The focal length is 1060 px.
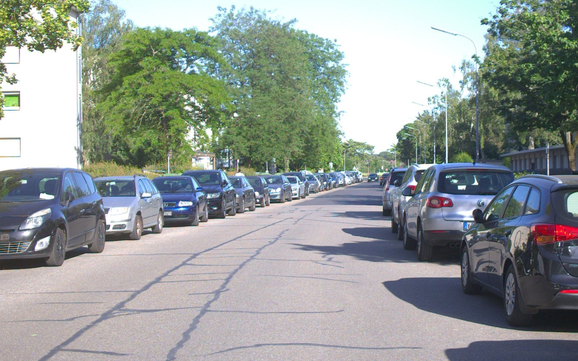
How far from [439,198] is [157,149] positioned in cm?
6376

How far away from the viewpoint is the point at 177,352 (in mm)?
8988

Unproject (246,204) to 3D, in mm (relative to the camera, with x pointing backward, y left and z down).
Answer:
(-39433, 1568, 881)

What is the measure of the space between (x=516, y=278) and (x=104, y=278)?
277 inches

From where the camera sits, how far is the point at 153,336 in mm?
9955

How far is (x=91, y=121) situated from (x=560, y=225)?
63.1 meters

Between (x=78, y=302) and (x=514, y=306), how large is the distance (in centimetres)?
525

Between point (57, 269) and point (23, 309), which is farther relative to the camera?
point (57, 269)

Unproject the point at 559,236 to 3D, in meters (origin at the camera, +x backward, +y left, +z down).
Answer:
(-9.85, -2.50, 0.52)

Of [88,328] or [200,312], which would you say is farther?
[200,312]

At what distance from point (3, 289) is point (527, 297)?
25.0 ft

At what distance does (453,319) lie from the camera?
11239mm

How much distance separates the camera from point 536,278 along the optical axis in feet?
32.1

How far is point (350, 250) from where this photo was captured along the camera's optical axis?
20629 mm

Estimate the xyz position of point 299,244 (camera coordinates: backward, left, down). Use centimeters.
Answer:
(-2187, -22, 130)

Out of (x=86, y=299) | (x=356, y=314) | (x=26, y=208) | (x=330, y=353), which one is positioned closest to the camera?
(x=330, y=353)

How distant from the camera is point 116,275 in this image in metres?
16.1

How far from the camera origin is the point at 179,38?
2542 inches

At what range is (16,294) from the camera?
45.9ft

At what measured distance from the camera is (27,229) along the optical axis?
16574mm

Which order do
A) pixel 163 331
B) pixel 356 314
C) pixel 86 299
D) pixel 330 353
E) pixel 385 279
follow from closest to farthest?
pixel 330 353 < pixel 163 331 < pixel 356 314 < pixel 86 299 < pixel 385 279

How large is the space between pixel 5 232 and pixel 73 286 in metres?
2.28

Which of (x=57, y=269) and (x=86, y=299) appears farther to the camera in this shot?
(x=57, y=269)
